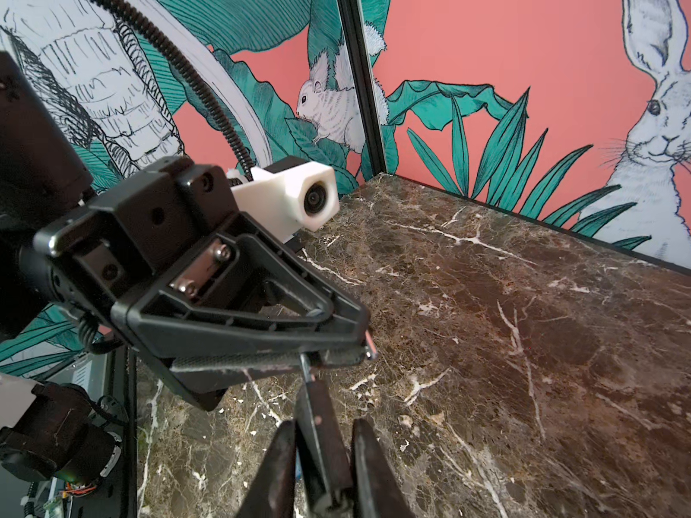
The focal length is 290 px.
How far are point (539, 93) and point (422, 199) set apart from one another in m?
0.257

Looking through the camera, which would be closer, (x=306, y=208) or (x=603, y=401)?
(x=306, y=208)

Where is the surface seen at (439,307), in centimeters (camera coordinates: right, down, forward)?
(13.7, 6.9, 44.7)

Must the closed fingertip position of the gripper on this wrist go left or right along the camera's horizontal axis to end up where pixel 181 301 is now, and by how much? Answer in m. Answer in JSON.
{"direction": "left", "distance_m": 0.049}

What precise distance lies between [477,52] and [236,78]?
0.439 m

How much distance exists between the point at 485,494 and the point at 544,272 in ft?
0.969

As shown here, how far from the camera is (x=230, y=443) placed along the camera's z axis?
0.369 metres

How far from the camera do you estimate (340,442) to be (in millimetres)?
75

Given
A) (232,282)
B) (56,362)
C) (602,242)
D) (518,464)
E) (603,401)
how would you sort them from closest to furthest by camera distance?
(232,282)
(518,464)
(603,401)
(602,242)
(56,362)

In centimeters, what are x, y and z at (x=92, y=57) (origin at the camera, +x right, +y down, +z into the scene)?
(-40.8, -30.5, 44.3)

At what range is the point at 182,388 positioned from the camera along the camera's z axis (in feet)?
0.375

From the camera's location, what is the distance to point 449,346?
0.398m

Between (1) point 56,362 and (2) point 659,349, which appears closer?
(2) point 659,349

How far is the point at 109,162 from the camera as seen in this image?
0.504 m

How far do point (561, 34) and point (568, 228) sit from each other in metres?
0.266

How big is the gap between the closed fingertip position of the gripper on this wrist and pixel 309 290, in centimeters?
4.7

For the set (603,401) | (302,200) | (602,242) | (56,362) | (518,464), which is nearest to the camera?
(302,200)

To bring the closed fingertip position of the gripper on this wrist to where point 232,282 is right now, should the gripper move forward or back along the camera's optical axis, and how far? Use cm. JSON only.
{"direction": "forward", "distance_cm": 2.8}

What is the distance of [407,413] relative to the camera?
1.143 ft

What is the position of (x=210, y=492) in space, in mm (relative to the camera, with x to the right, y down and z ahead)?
(-166, 266, 331)

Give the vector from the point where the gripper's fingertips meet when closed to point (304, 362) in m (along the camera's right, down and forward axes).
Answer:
(-0.005, -0.020, 0.007)

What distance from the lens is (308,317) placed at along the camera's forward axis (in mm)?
101

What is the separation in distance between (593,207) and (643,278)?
0.396 ft

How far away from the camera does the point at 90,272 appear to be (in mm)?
93

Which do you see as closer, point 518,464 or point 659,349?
point 518,464

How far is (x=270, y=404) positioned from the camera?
1.300 ft

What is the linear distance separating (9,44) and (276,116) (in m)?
0.419
